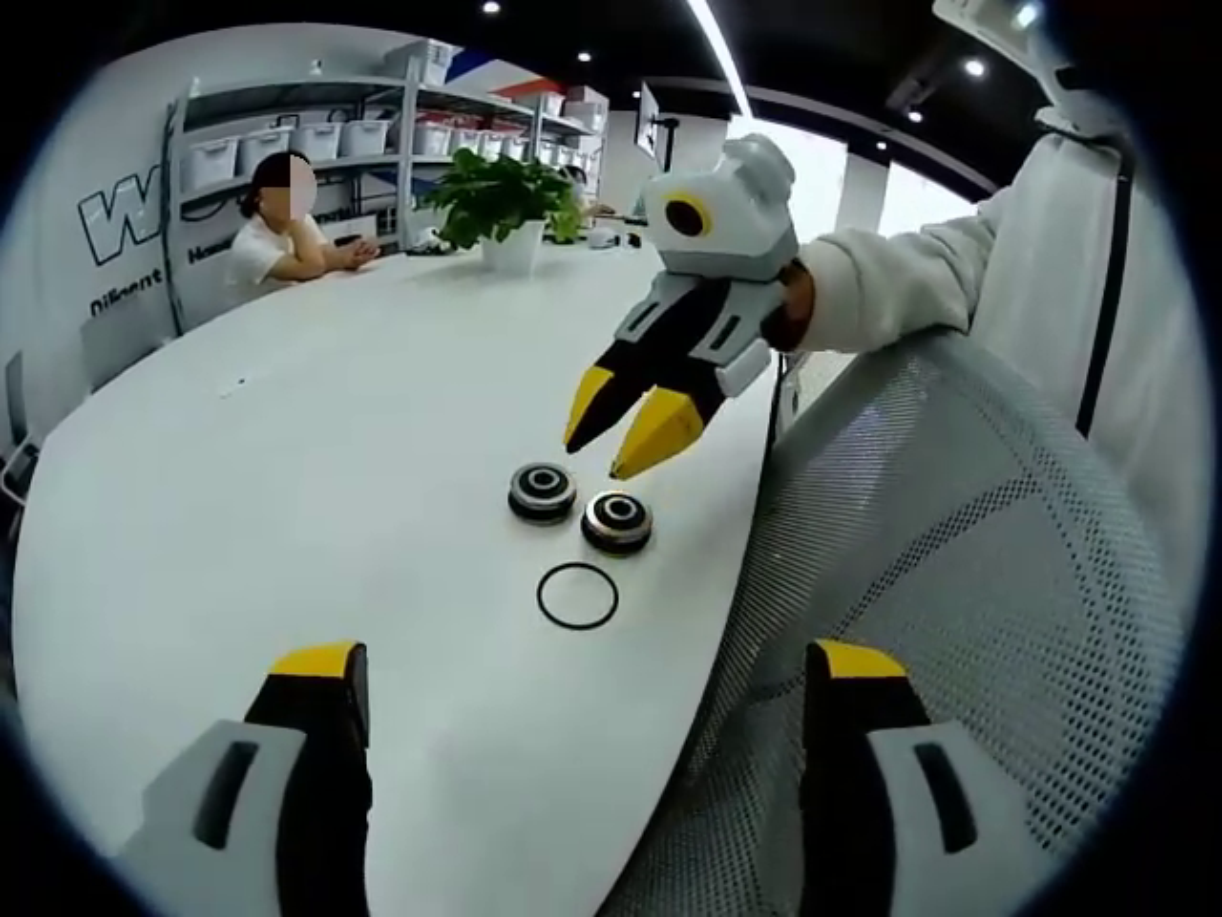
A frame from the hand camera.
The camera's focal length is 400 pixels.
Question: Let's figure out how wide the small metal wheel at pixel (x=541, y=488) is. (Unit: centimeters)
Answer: 4.0

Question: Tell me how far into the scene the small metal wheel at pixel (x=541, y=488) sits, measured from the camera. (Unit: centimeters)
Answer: 25.1

